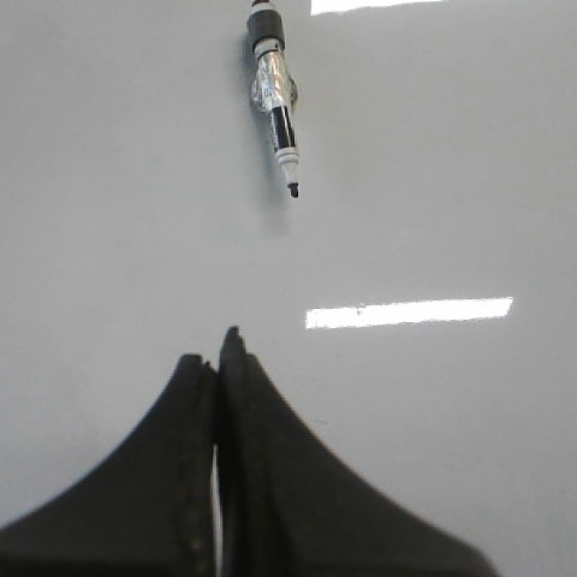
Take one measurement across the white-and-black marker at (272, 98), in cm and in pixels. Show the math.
Actual size ≈ 2.7 cm
Edge pixels: (254, 100), (296, 97)
Size in the image = √((296 - 254)² + (100 - 97)²) = 42 px
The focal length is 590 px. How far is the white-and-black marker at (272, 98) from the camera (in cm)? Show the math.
Distance from the camera = focal length · actual size / size in the image = 590 · 2.7 / 42 = 37.9 cm
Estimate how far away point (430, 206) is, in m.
0.376
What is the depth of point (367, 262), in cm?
37.2
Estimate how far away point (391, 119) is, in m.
0.389
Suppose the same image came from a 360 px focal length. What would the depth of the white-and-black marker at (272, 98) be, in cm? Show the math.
Distance from the camera = focal length · actual size / size in the image = 360 · 2.7 / 42 = 23.1 cm
